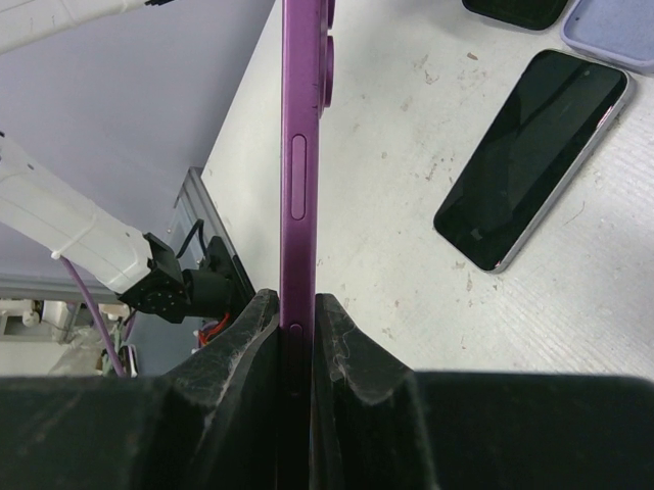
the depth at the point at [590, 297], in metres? around 0.27 metres
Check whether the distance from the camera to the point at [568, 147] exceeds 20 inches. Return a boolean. false
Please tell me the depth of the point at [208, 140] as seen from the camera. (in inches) around 30 inches
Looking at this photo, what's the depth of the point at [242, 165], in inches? around 25 inches
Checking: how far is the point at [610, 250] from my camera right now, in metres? around 0.26 metres
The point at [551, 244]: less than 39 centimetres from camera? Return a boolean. true
